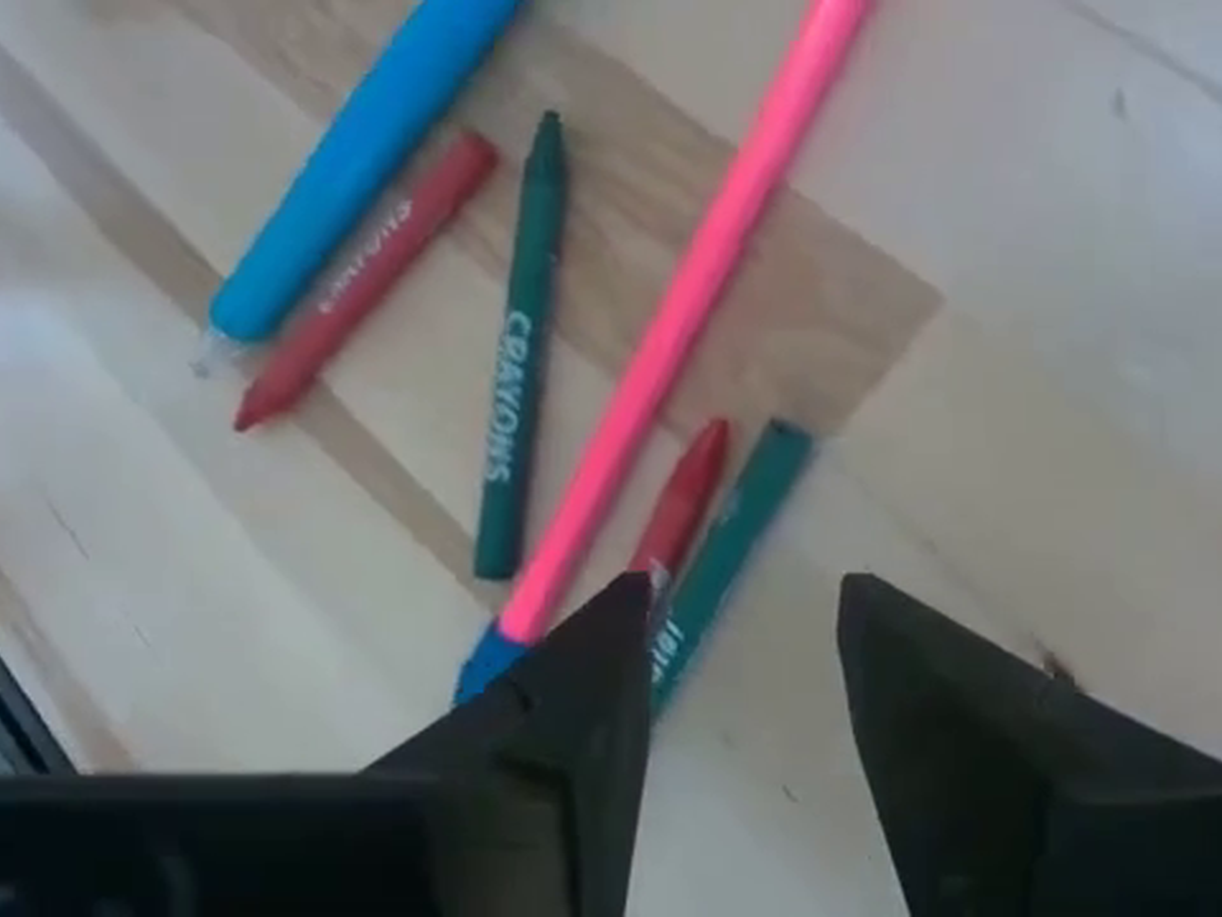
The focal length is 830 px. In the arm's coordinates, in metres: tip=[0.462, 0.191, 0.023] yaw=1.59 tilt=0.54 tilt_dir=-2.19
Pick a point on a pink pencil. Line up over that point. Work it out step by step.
Pink pencil: pixel (681, 289)
Where the gripper would land: (815, 566)
Offset right in the image ≈ -0.022 m
Offset up in the image ≈ 0.046 m
Image right, in the arm's axes = (cos(yaw), sin(yaw)) = (cos(1.59), sin(1.59)) = (-0.019, 1.000)
Image up, in the arm's axes = (-sin(yaw), cos(yaw)) = (-1.000, -0.019)
Move = offset right × image right + offset up × image up = -0.022 × (-0.019, 1.000) + 0.046 × (-1.000, -0.019) = (-0.046, -0.023) m
Target = tip + move = (0.462, 0.191) + (-0.046, -0.023) = (0.416, 0.168) m
Length of the move = √((-0.046)² + (-0.023)²) = 0.051 m
Already lined up (within 0.02 m)? 0.051 ≥ 0.02, so no
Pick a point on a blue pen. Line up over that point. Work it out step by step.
Blue pen: pixel (362, 156)
Where the gripper would land: (815, 566)
Offset right in the image ≈ -0.089 m
Offset up in the image ≈ 0.076 m
Image right, in the arm's axes = (cos(yaw), sin(yaw)) = (cos(1.59), sin(1.59)) = (-0.019, 1.000)
Image up, in the arm's axes = (-sin(yaw), cos(yaw)) = (-1.000, -0.019)
Move = offset right × image right + offset up × image up = -0.089 × (-0.019, 1.000) + 0.076 × (-1.000, -0.019) = (-0.074, -0.090) m
Target = tip + move = (0.462, 0.191) + (-0.074, -0.090) = (0.388, 0.101) m
Length of the move = √((-0.074)² + (-0.090)²) = 0.117 m
Already lined up (within 0.02 m)? 0.117 ≥ 0.02, so no
